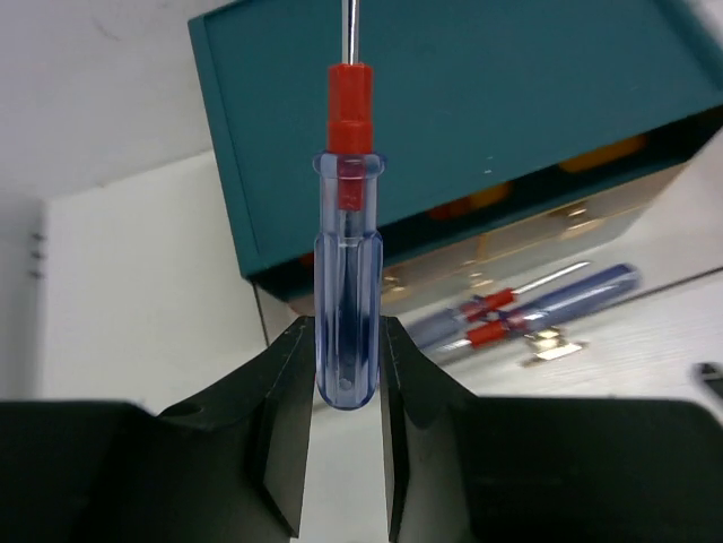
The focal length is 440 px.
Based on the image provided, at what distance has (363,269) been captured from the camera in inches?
5.28

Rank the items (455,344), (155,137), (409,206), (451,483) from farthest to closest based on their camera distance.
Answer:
(155,137) → (455,344) → (409,206) → (451,483)

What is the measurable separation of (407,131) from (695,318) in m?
0.36

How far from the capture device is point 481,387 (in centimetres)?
44.4

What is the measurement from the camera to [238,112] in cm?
30.8

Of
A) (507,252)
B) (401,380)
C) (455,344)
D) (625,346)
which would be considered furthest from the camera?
(625,346)

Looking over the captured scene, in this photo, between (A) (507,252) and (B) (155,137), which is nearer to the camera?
(A) (507,252)

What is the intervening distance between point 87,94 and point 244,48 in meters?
0.26

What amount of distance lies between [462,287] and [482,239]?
12.7 centimetres

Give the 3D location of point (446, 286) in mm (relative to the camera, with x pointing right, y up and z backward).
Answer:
(81, -9, -435)

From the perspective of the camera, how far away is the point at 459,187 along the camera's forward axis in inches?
10.37

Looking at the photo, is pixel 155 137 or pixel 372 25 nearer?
pixel 372 25

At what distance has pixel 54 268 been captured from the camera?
578 millimetres

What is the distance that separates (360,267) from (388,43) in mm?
233

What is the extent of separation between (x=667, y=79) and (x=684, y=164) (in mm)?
78

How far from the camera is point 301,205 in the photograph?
278 millimetres

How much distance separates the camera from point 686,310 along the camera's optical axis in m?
0.43

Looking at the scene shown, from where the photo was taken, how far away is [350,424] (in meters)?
0.46

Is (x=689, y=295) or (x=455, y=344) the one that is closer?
(x=455, y=344)

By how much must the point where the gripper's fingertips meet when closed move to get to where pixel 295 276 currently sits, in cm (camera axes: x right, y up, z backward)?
(-4.6, 1.7, -18.6)

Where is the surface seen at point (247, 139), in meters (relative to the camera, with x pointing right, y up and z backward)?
(-0.079, 0.094, -0.301)

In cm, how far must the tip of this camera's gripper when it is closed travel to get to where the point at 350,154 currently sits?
5.8

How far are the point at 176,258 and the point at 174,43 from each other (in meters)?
0.24

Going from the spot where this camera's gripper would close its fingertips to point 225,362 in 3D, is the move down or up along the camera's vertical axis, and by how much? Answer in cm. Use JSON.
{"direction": "down", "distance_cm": 8.0}

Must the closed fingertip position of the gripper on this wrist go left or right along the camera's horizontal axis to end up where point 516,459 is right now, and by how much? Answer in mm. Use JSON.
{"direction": "right", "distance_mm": 17}

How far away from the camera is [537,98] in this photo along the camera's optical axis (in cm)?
27.3

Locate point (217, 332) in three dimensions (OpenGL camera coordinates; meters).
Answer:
(-0.170, -0.063, -0.511)
